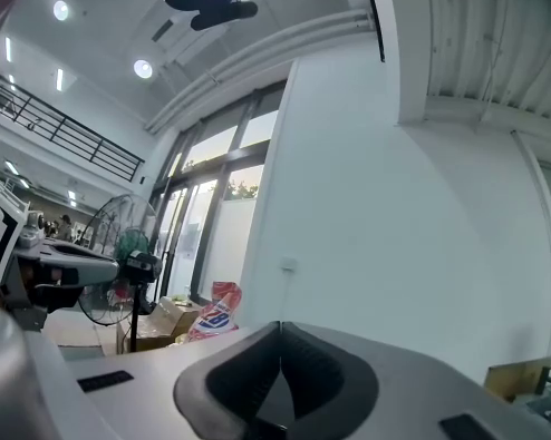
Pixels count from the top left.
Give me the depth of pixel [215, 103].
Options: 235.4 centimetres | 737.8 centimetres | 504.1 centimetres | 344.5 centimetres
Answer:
344.5 centimetres
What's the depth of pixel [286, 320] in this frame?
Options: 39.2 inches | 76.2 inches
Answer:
39.2 inches
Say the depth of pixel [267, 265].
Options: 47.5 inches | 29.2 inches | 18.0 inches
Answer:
47.5 inches
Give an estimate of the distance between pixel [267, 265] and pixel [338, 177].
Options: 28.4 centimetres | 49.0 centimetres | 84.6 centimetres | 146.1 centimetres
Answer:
84.6 centimetres
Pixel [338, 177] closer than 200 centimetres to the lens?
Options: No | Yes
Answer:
Yes
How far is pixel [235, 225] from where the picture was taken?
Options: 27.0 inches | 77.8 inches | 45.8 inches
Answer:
77.8 inches
